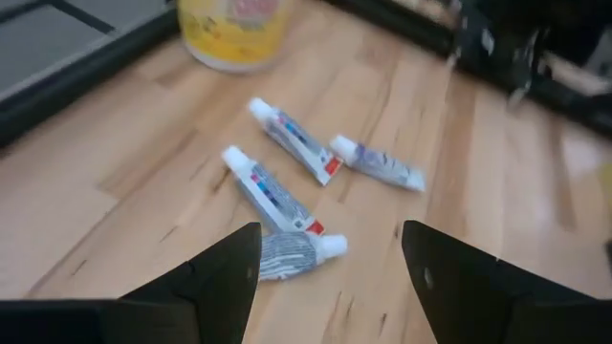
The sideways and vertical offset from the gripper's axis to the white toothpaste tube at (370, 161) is 48 mm to the right and 33 mm down.
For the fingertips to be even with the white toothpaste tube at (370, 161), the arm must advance 184 mm.
